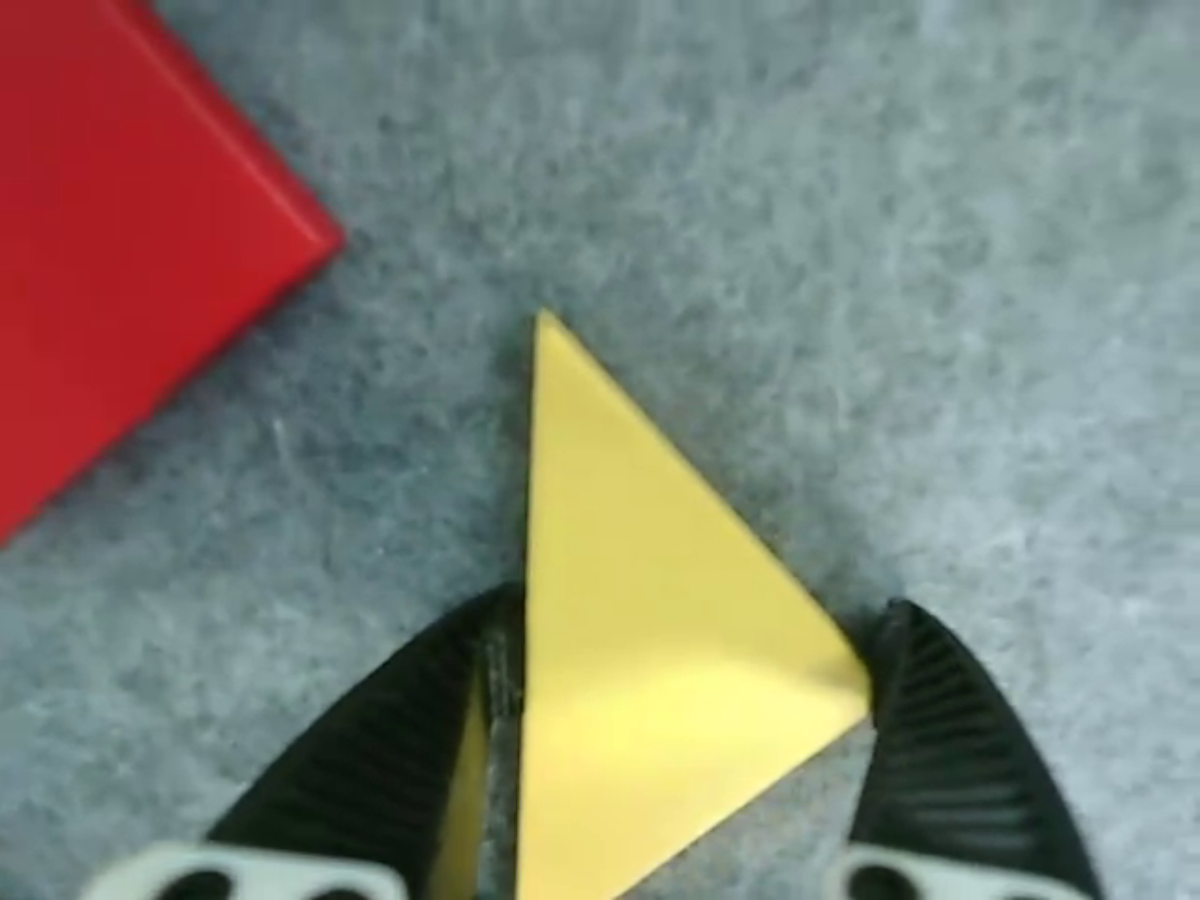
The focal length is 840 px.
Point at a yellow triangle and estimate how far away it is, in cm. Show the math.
Location: (689, 674)
Opposite edges: (528, 606), (826, 616)
Size in pixels = sqrt((826 - 528)^2 + (616 - 606)^2) = 298 px
Physical size ≈ 3.8 cm
Distance from the camera = focal length * physical size / size in pixels = 840 * 3.8 / 298 = 10.7 cm
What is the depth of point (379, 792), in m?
0.083
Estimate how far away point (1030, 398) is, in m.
0.109
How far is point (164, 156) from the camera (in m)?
0.090
